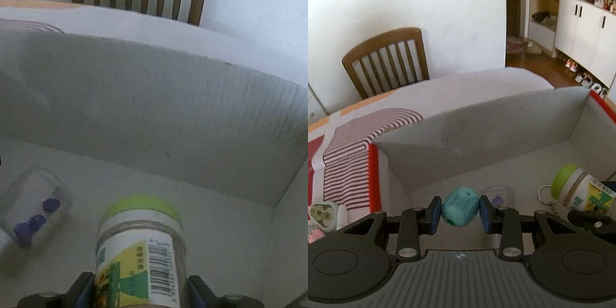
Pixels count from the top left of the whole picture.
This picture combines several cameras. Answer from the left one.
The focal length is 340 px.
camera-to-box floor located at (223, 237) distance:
23.3 centimetres
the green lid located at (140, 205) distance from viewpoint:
14.5 centimetres
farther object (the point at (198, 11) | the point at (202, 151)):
the point at (198, 11)
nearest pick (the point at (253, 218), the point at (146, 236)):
the point at (146, 236)
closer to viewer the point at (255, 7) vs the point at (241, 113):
the point at (241, 113)
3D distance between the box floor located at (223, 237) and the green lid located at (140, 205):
11.0 centimetres
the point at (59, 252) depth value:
21.7 centimetres
